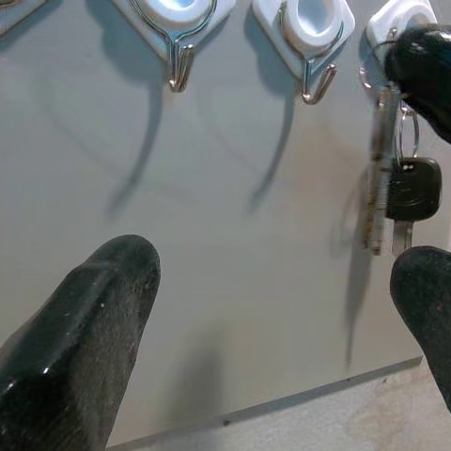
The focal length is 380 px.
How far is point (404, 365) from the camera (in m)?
0.25
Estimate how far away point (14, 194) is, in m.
0.13
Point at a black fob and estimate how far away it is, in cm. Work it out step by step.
Location: (413, 188)
Opposite edges: (411, 222), (418, 157)
Apparent size = sqrt((418 - 411)^2 + (222 - 157)^2) = 65 px
Actual size ≈ 3.5 cm
Depth = focal length * actual size / apparent size = 380 * 3.5 / 65 = 20.5 cm
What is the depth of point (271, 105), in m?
0.16
